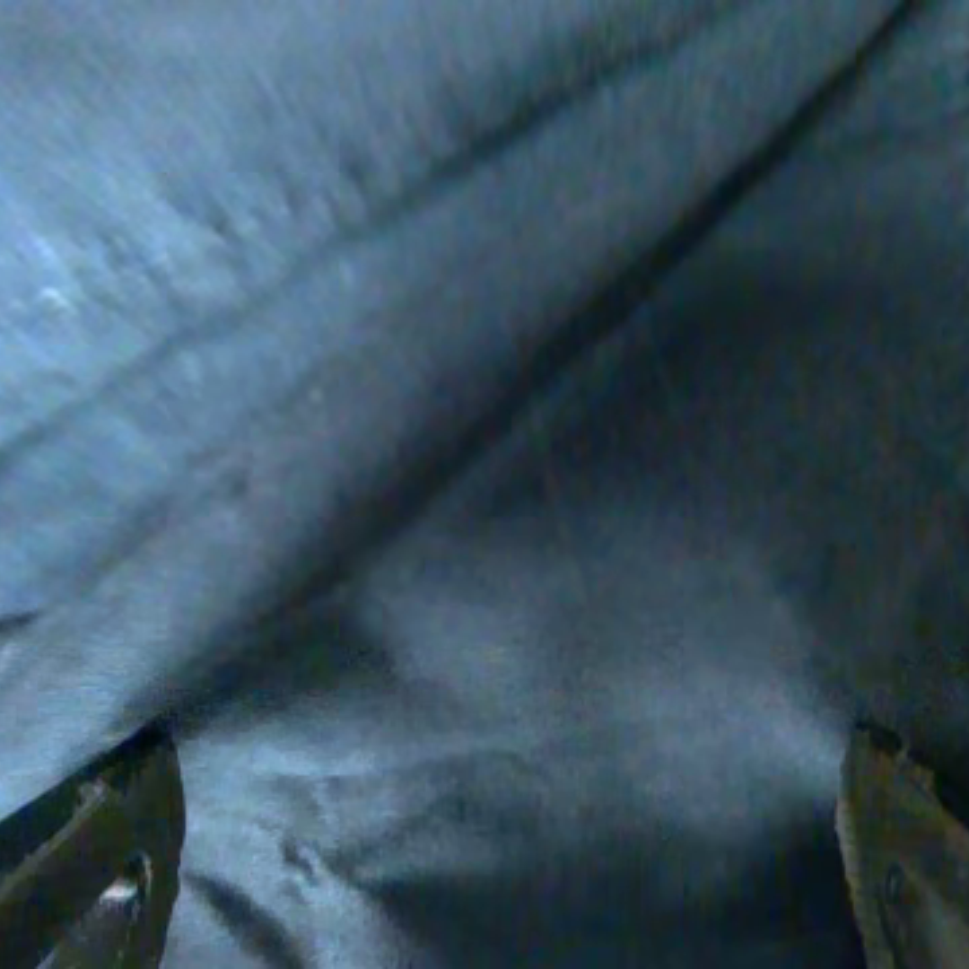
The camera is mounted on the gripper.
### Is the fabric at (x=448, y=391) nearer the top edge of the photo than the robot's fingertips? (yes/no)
yes

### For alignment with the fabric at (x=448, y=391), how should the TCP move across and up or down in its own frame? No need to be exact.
1 centimeter to the left, then 3 centimeters up

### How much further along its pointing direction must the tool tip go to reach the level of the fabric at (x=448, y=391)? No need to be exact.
4 centimeters

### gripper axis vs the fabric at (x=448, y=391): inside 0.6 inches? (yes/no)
no

